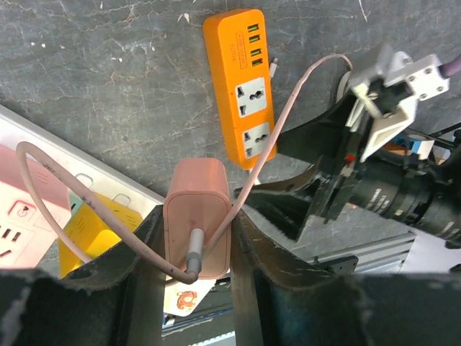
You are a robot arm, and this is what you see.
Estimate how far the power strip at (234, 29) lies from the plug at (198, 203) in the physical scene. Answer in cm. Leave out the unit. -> 20.7
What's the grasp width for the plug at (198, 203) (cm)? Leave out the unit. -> 2.4
